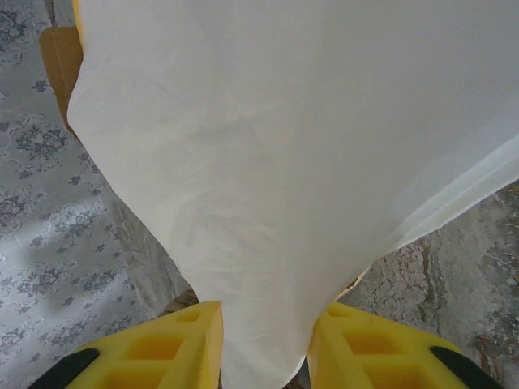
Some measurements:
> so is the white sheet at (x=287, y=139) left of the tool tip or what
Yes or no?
no
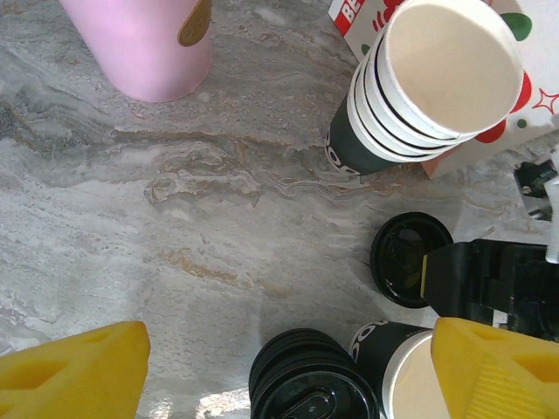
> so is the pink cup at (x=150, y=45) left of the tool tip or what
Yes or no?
yes
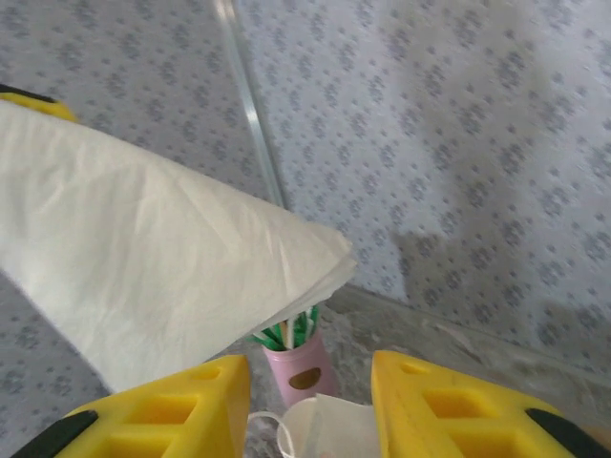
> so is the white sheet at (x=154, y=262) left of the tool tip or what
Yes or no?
yes
